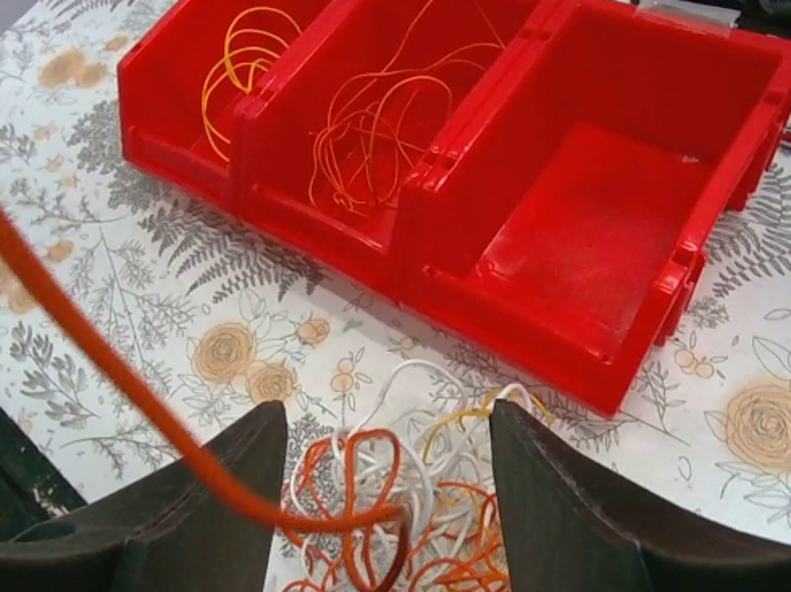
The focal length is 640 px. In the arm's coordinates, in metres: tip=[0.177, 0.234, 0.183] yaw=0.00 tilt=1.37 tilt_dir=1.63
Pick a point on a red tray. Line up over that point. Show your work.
Red tray: pixel (551, 215)
Going straight down, the gripper lands at: (487, 542)
Offset right in the image ≈ 0.049 m
Offset up in the image ≈ 0.177 m
Image right, in the arm's axes = (cos(yaw), sin(yaw)) = (cos(0.00), sin(0.00)) = (1.000, 0.000)
Image up, in the arm's axes = (-sin(yaw), cos(yaw)) = (0.000, 1.000)
Move = offset right × image right + offset up × image up = 0.049 × (1.000, 0.000) + 0.177 × (0.000, 1.000) = (0.049, 0.177) m
Goal = tip + move = (0.177, 0.234) + (0.049, 0.177) = (0.226, 0.411) m
Length of the move = √(0.049² + 0.177²) = 0.184 m
Lined up before the move (within 0.02 m)? 0.184 ≥ 0.02, so no
